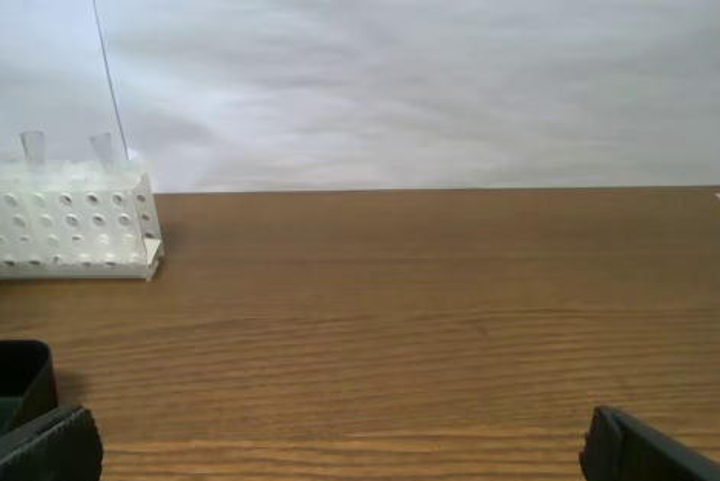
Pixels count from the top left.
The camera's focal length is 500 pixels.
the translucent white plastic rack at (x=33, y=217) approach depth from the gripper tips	29.5 cm
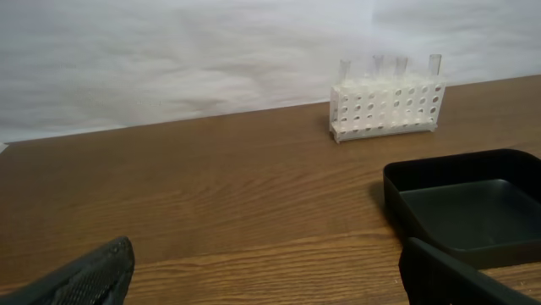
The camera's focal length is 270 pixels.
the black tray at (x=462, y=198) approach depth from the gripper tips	20.7 cm
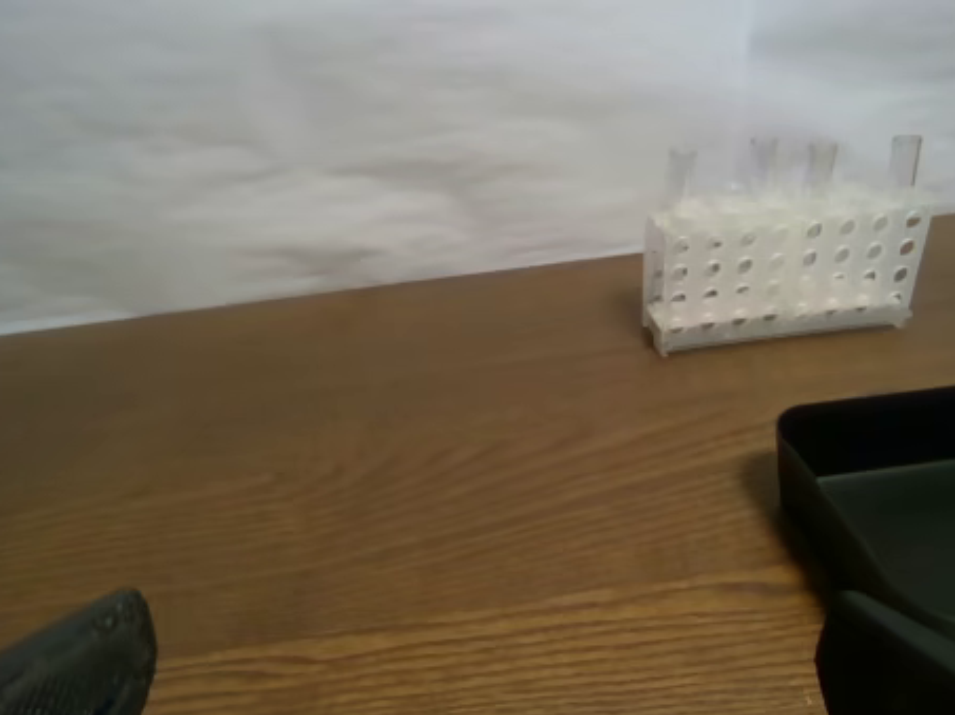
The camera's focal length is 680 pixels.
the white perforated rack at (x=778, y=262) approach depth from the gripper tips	36.5 cm
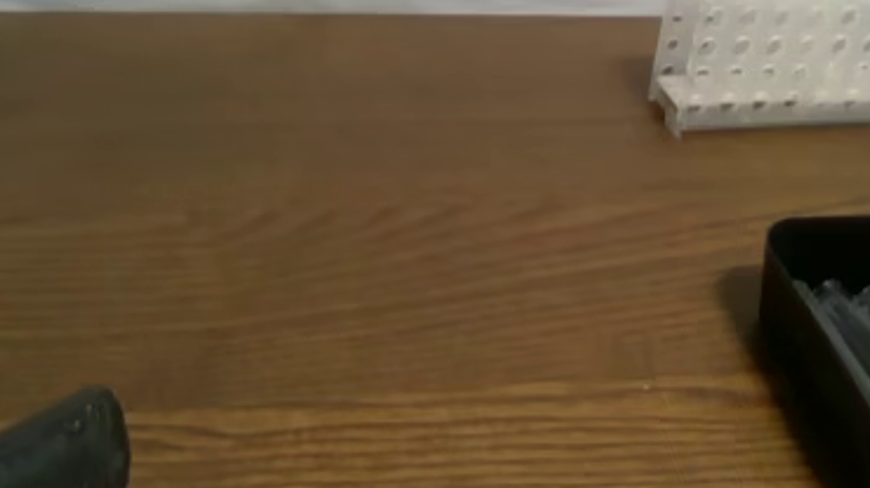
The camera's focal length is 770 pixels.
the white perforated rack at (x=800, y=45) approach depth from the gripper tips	37.3 cm
